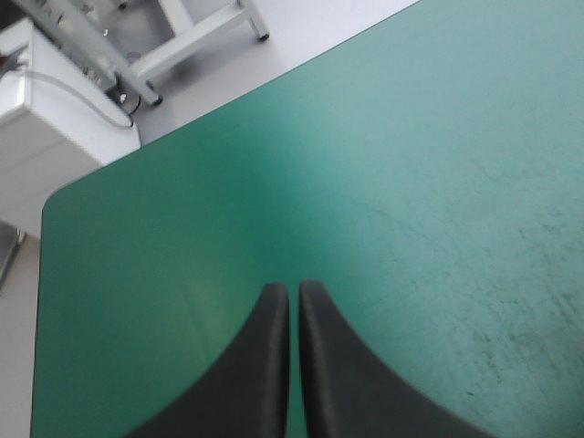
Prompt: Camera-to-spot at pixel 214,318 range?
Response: about 44.2 cm

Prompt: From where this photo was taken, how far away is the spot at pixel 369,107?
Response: about 51.6 cm

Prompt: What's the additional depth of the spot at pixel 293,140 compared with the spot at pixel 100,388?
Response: about 8.8 cm

